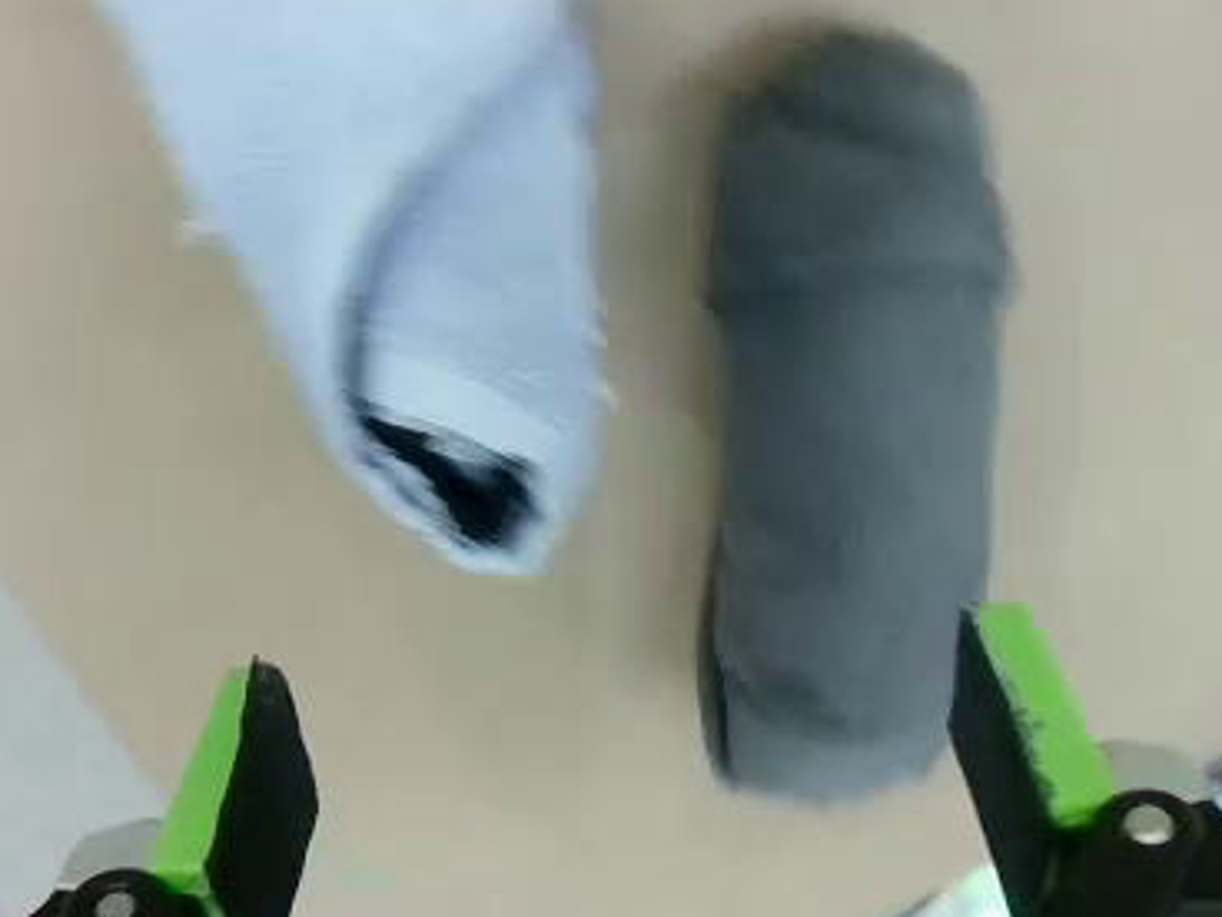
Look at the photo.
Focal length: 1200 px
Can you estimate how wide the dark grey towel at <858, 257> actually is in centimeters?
6.8
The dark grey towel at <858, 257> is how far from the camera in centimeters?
26.4
